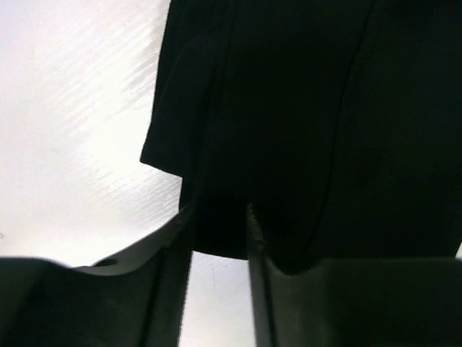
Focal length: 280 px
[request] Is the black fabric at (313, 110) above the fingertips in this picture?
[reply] yes
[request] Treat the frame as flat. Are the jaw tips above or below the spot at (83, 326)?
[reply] above
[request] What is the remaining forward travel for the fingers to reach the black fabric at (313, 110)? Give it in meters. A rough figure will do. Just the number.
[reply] 0.05
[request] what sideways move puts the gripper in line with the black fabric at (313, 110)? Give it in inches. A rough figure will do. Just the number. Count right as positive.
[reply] +2
